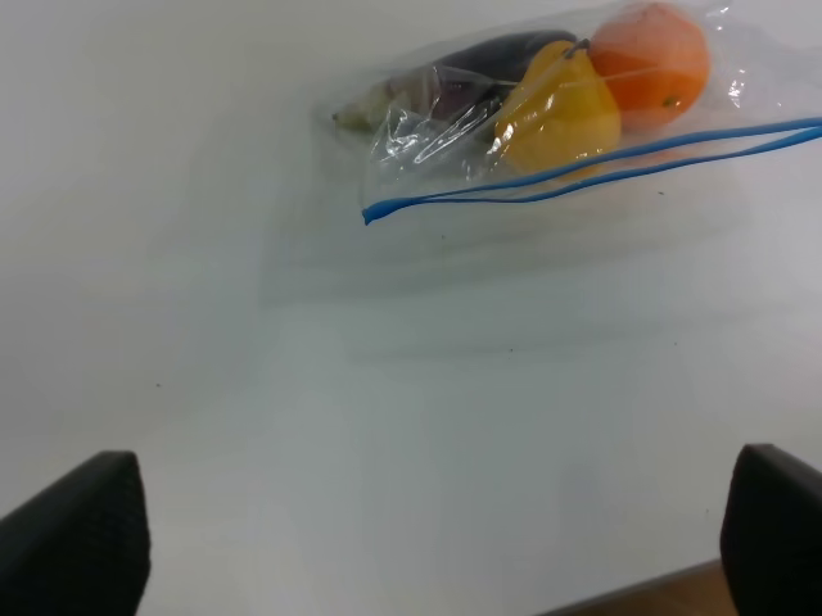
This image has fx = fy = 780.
Prompt: From the wrist camera's view, which side of the brown strip at (644, 592) faces away from the gripper: left or right?
Response: right

Prompt: Bucketing x into two bins where bin 0 is the right half, which does the brown strip at (644, 592) fall in, column 1 or column 0?
Response: column 0

